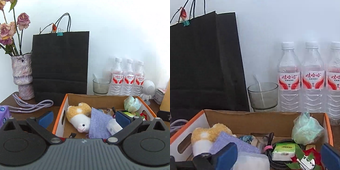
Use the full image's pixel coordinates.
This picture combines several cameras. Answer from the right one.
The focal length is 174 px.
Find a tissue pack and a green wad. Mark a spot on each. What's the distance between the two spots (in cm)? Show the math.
Tissue pack: at (284, 150), depth ≈ 32.7 cm
Green wad: at (306, 126), depth ≈ 34.6 cm
Gap in the image plane ≈ 6.2 cm
Depth gap = 34.6 - 32.7 = 1.9 cm
Straight-line distance = sqrt(gap in the image plane^2 + depth gap^2) = sqrt(6.2^2 + 1.9^2) = 6.5 cm
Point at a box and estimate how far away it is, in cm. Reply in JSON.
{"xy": [327, 123], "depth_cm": 34.8}
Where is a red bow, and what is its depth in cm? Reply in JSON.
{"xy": [308, 163], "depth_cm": 28.7}
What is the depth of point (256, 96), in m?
0.453
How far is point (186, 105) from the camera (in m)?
0.481
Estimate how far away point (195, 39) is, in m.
0.390
